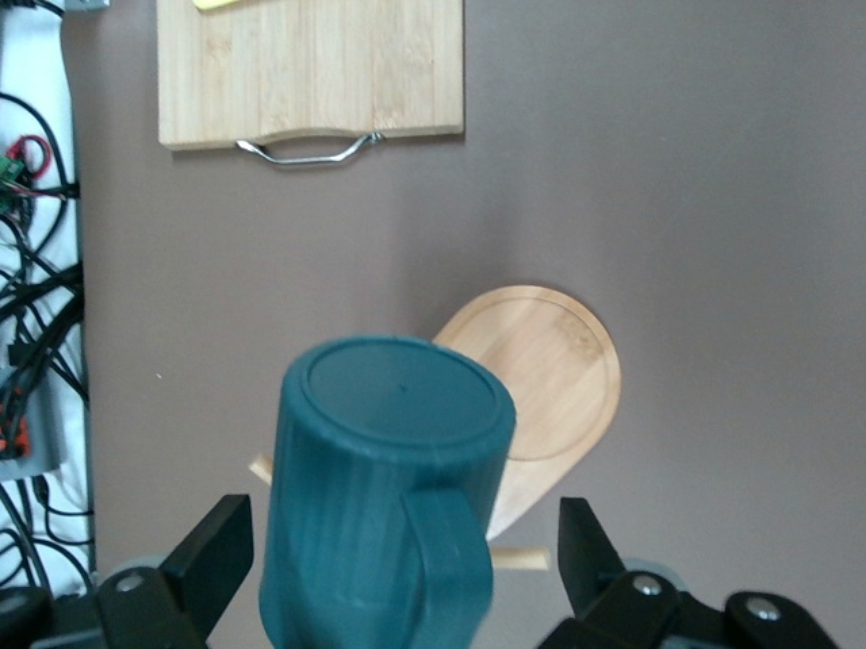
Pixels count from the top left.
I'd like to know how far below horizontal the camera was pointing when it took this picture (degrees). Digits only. 82
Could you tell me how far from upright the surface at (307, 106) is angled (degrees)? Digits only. 89
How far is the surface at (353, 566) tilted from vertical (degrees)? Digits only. 72
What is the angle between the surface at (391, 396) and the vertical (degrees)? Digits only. 20
